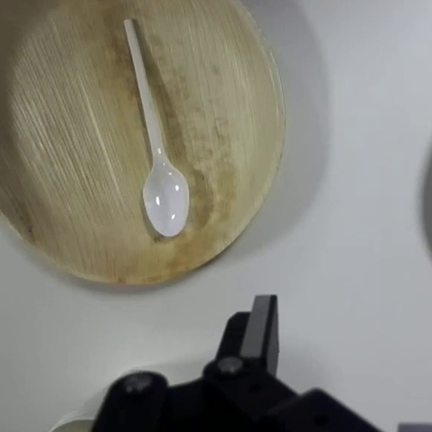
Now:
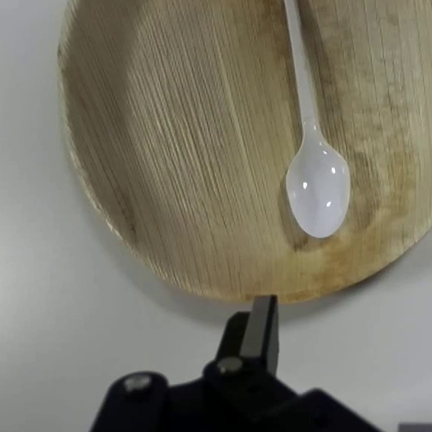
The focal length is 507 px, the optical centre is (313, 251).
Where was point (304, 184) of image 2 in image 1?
[157, 197]
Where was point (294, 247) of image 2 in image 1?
[154, 240]
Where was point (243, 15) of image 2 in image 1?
[100, 62]
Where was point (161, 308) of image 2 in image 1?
[60, 283]
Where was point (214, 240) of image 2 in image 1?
[94, 235]
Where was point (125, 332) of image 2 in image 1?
[35, 301]
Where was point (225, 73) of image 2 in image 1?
[90, 107]
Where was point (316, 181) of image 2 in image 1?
[166, 191]
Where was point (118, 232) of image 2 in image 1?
[19, 233]
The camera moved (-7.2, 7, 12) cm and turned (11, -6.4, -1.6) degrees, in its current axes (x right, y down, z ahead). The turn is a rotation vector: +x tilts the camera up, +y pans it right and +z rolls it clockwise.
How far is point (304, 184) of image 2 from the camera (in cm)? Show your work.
Same point in image 1: (157, 197)
Lens distortion: small
With the camera's turn undone = (157, 197) rotated by (-11, 6.4, 1.6) degrees = (218, 291)
Parallax in y = 291 - 184 = 107 px
Pixels from centre = 291 - 251 = 40 px
Depth = (focal length · move down - pixels from centre · move ahead) / parallax = (507 · 7 - 40 · 12) / 107 = (3549 - 480) / 107 = 3069 / 107 = 28.7 cm
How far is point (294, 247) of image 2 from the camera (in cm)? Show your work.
Same point in image 1: (154, 240)
Lens distortion: small
With the camera's turn undone = (154, 240) rotated by (-11, 6.4, 1.6) degrees = (212, 334)
Parallax in y = 334 - 247 = 87 px
Pixels from centre = 334 - 251 = 83 px
Depth = (focal length · move down - pixels from centre · move ahead) / parallax = (507 · 7 - 83 · 12) / 87 = (3549 - 996) / 87 = 2553 / 87 = 29.3 cm
